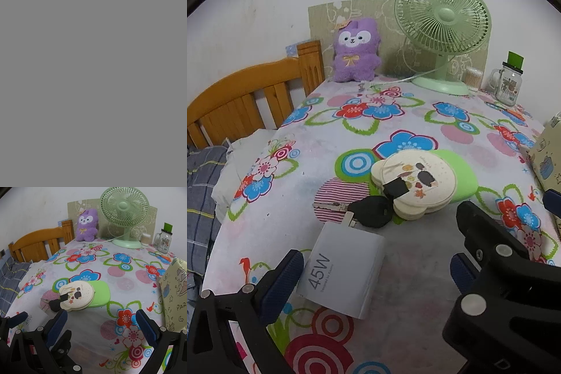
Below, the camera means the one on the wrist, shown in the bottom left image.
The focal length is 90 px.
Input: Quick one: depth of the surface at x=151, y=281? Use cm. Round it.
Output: 21 cm.
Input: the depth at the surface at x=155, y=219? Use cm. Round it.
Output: 37 cm.
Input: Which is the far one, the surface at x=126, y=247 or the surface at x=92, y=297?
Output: The surface at x=126, y=247.
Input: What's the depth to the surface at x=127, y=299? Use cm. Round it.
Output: 18 cm.
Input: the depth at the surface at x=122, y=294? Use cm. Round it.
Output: 19 cm.
